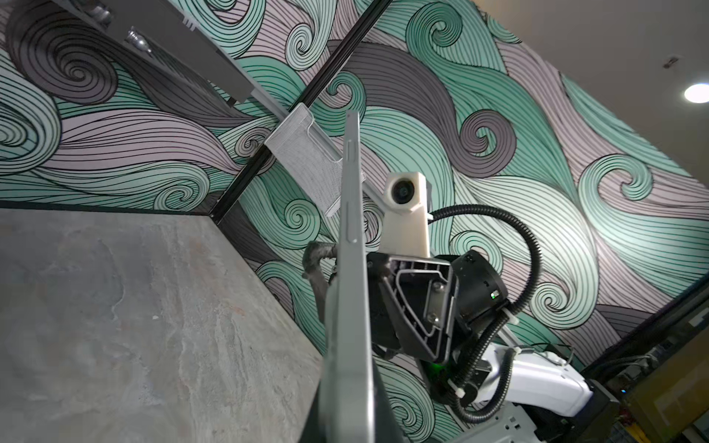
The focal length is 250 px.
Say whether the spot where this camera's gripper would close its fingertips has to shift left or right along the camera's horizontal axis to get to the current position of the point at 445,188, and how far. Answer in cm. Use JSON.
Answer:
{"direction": "right", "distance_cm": 26.6}

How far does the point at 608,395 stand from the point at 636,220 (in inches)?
18.14

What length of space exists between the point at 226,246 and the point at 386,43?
28.23 inches

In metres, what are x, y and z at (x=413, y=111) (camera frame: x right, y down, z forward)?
(0.181, -0.304, 0.695)

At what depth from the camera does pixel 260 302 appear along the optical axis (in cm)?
66.8

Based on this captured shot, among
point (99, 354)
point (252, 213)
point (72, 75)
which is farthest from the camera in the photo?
point (252, 213)

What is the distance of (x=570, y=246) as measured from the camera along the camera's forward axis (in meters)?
0.612

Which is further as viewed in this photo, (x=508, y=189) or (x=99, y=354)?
(x=508, y=189)

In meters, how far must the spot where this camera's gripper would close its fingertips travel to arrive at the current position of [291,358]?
0.585

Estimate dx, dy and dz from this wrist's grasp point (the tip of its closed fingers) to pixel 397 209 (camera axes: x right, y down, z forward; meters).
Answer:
(0.045, -0.066, 0.132)

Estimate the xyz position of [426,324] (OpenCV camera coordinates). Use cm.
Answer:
(5.4, 6.4, 17.5)

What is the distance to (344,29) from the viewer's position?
0.696m

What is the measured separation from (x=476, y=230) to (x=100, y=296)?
79.5 centimetres

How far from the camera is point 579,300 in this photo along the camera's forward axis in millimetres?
614

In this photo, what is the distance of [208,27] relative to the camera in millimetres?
456

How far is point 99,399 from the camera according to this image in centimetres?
31.1

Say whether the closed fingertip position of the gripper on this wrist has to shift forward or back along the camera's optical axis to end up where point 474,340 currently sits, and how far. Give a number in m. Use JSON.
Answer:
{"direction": "forward", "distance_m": 0.166}

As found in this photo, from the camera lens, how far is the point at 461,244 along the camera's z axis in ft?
2.232

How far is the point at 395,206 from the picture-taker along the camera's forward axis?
0.226 meters

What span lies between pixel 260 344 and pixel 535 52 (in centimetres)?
93.3

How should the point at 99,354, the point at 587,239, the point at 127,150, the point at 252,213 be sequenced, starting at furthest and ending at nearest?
the point at 252,213 > the point at 587,239 > the point at 127,150 > the point at 99,354

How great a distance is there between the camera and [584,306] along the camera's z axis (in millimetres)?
612

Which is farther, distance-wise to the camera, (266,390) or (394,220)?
(266,390)

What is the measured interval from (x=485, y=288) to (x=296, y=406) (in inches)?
18.44

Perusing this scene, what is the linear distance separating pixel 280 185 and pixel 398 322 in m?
0.728

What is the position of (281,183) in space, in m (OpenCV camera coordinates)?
(-0.220, -0.134, 0.806)

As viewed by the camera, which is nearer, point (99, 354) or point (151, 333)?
point (99, 354)
